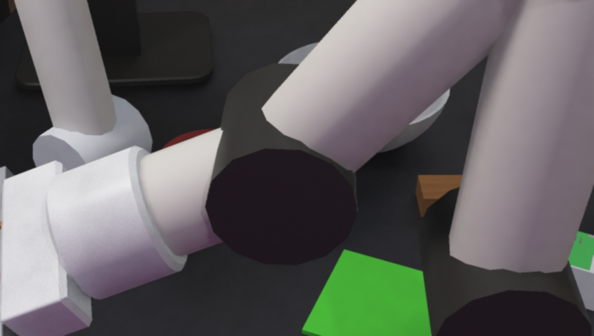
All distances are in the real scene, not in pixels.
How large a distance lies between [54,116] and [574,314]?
1.265ft

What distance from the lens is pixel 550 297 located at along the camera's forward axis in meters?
0.364

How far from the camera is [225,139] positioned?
0.408 m

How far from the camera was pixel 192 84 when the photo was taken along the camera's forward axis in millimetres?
910

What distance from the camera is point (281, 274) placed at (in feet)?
2.192

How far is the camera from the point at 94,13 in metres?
0.901

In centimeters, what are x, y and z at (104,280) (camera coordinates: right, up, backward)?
(-9.8, -5.7, -41.5)

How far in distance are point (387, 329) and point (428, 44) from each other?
13.26 inches

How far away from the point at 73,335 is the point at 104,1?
423 mm

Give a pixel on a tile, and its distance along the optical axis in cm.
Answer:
(370, 300), 64.1 cm

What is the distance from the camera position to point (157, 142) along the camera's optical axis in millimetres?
817

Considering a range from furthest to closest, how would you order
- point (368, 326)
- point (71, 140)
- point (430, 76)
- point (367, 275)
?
1. point (367, 275)
2. point (368, 326)
3. point (71, 140)
4. point (430, 76)

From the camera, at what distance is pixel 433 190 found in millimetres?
729

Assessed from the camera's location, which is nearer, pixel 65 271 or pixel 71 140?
pixel 65 271

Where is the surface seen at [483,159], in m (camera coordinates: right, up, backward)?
(0.082, 0.004, -0.354)

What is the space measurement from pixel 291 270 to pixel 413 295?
0.335ft

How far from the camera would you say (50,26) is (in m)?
0.545

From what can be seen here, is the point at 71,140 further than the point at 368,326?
No
